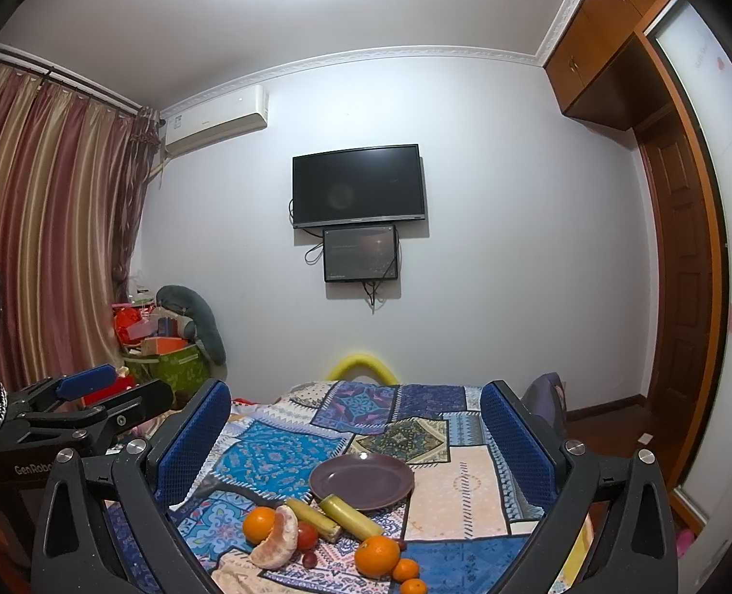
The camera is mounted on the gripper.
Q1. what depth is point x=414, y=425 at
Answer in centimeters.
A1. 70.4

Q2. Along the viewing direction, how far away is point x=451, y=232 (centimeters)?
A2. 156.1

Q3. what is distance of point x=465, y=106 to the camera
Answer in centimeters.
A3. 149.7

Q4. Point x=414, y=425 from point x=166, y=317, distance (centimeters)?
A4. 153.4

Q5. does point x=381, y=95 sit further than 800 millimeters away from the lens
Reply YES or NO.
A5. YES

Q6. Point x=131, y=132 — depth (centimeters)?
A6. 148.6

